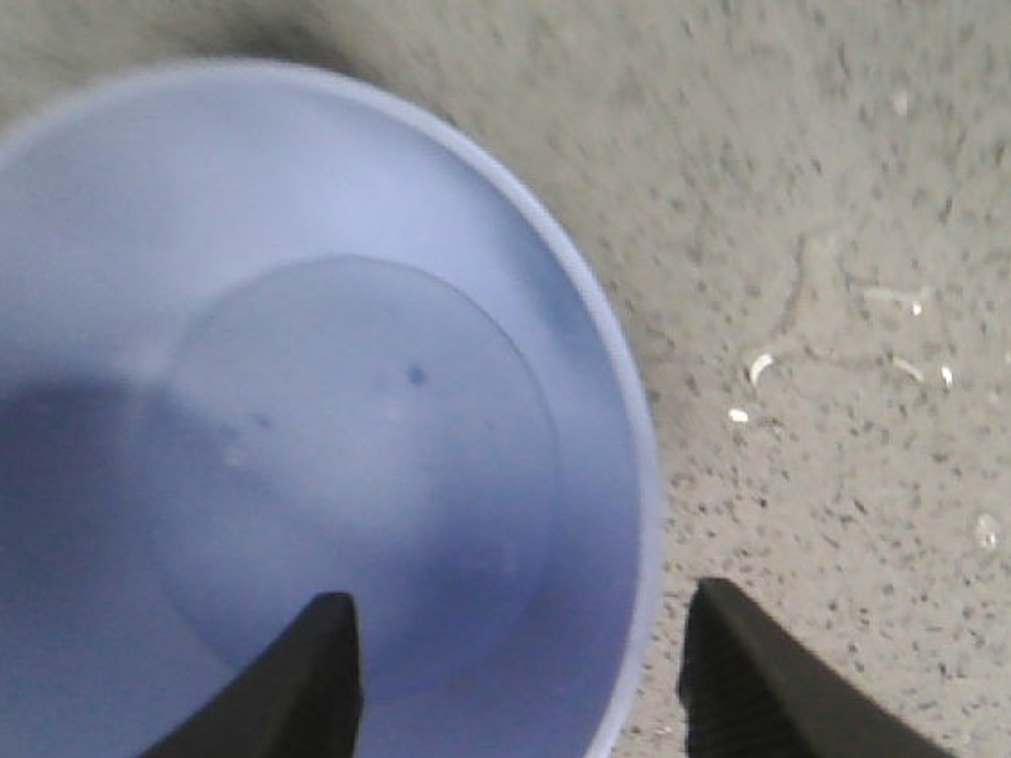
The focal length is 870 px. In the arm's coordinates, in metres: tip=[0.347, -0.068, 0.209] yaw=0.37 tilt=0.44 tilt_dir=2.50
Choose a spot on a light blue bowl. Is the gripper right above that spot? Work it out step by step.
Light blue bowl: at (278, 348)
Going straight down, the gripper lands at: (595, 579)
Gap right in the image ≈ -0.078 m
Gap up in the image ≈ 0.051 m
Image right, in the arm's axes = (cos(yaw), sin(yaw)) = (cos(0.37), sin(0.37)) = (0.932, 0.362)
Image up, in the arm's axes = (-sin(yaw), cos(yaw)) = (-0.362, 0.932)
Move = gap right × image right + gap up × image up = -0.078 × (0.932, 0.362) + 0.051 × (-0.362, 0.932) = (-0.091, 0.019) m
Target = tip + move = (0.347, -0.068) + (-0.091, 0.019) = (0.256, -0.049) m
Length of the move = √((-0.091)² + 0.019²) = 0.093 m
Lined up (within 0.02 m)? 0.093 ≥ 0.02, so no
